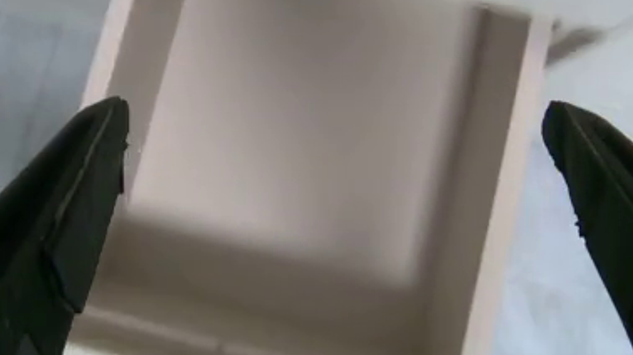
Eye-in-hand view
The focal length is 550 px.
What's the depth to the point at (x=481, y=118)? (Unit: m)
0.496
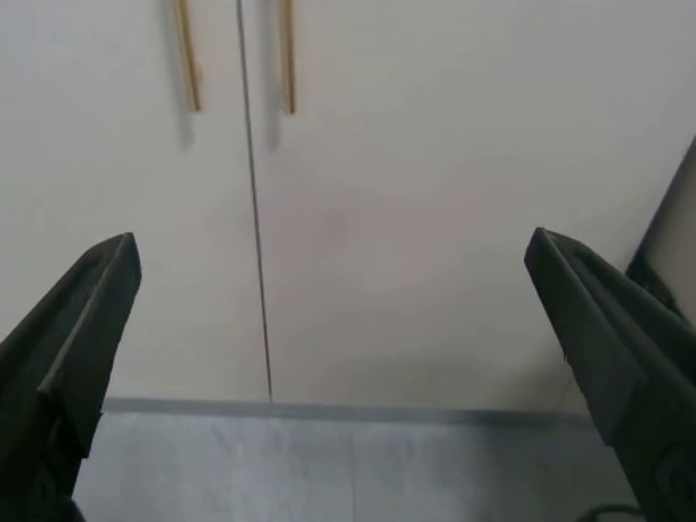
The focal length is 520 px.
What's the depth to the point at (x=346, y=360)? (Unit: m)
0.671
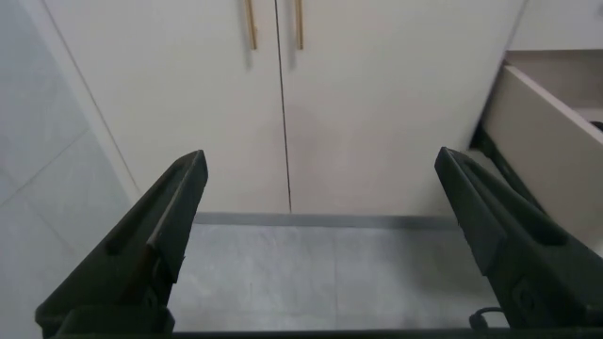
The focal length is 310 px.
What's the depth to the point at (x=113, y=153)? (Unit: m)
0.691
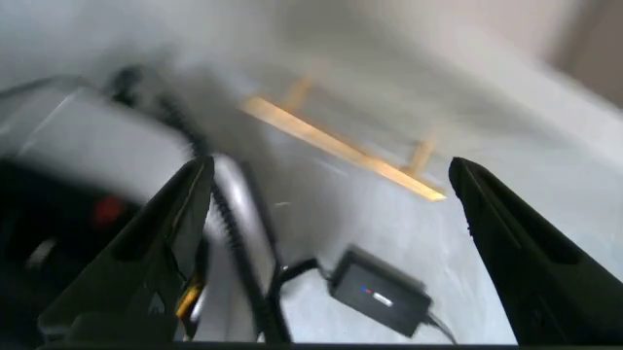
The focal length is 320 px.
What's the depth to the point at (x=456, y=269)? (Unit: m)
0.698
